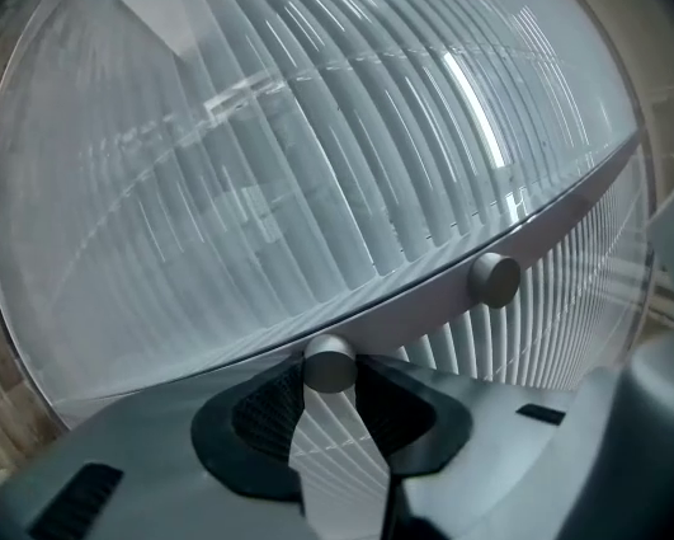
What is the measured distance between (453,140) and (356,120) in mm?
72

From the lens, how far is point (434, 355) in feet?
0.545

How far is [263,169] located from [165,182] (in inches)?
2.77

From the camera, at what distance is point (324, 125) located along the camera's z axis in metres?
0.101

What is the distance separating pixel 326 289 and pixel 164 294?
123mm

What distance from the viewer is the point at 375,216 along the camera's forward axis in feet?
0.398

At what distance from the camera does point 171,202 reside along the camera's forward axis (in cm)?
9.9

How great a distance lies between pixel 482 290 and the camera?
9.2cm

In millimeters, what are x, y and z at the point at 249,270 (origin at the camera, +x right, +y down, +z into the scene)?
(-57, 0, 119)

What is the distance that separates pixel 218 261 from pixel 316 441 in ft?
0.608

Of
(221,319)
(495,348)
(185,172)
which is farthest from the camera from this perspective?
(495,348)

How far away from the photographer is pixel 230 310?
12.3cm

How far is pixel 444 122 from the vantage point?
0.105 metres

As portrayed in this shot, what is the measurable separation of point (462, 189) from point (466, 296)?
0.078 metres

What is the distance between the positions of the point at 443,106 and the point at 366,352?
175mm

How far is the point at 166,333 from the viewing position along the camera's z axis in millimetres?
123

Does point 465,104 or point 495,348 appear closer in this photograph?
point 465,104

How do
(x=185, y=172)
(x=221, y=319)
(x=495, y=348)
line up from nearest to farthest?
(x=185, y=172), (x=221, y=319), (x=495, y=348)

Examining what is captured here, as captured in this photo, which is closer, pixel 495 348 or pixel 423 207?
pixel 423 207

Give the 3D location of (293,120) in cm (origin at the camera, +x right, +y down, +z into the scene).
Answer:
(-2.6, -9.2, 9.8)

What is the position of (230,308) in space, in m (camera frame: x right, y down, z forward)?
(-0.074, 0.027, 0.123)

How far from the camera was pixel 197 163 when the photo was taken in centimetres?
9.5
